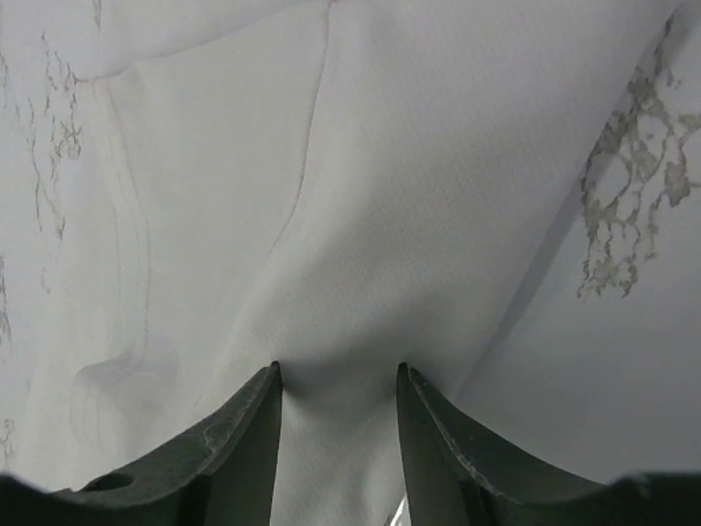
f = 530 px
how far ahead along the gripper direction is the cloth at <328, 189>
4.3 centimetres more.

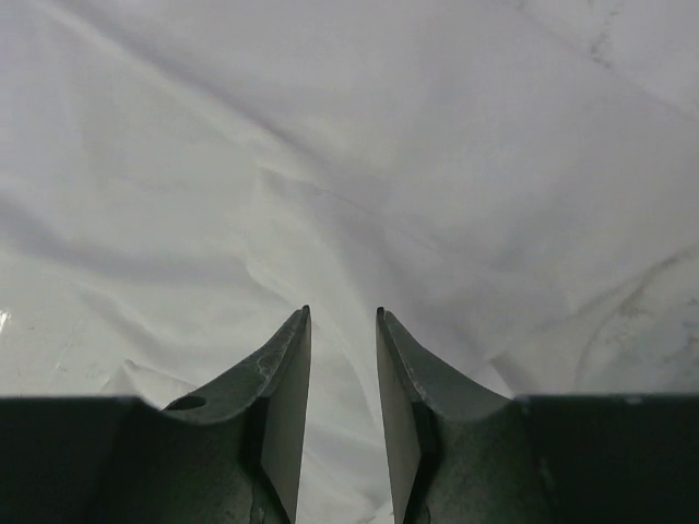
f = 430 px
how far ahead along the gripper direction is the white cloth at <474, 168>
11.4 centimetres more.

